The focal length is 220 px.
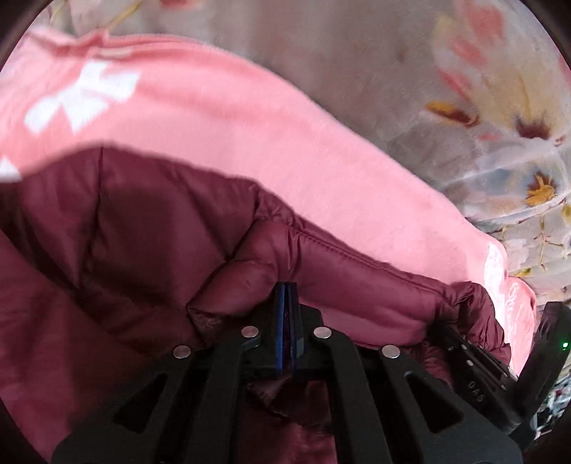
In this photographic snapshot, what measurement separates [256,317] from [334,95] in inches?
7.35

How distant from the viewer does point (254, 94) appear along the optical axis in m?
0.149

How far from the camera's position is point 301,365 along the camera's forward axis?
65 millimetres

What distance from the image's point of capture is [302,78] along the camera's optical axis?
160 millimetres

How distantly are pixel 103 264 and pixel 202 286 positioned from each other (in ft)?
0.178

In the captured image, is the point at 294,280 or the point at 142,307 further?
the point at 294,280

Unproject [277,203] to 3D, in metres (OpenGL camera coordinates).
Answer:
(-0.005, 0.016, -0.126)

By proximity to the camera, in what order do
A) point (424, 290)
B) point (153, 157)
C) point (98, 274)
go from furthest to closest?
point (424, 290), point (153, 157), point (98, 274)

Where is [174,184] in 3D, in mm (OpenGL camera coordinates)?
(-57, 24, -101)

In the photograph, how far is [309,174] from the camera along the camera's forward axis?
14.5 centimetres

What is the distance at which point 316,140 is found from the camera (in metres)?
0.156

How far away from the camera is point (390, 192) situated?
0.166 m

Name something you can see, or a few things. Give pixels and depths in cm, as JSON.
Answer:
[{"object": "pink blanket", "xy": [249, 107], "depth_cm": 14.5}]

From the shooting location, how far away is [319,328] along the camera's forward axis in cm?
7.9

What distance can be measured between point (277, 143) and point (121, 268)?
0.124 m

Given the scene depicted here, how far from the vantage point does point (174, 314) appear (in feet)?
0.305

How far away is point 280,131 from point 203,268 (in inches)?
4.23

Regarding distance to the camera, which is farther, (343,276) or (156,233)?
(343,276)
